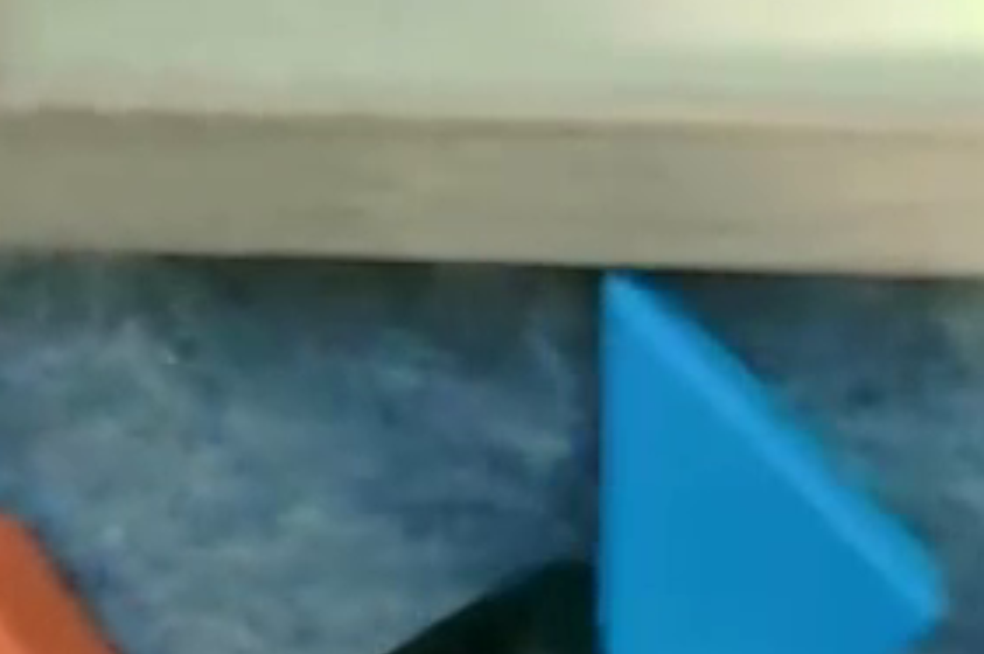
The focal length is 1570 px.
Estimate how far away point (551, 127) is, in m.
0.093
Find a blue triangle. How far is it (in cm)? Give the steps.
Pixel: (768, 589)
Edges: (600, 573), (936, 577)
Apparent span = √((936 - 600)² + (577 - 573)²) = 336 px
True span ≈ 2.2 cm
Distance from the camera = focal length × true span / apparent span = 1570 × 2.2 / 336 = 10.3 cm
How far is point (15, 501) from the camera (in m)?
0.114
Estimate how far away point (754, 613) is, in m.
0.105
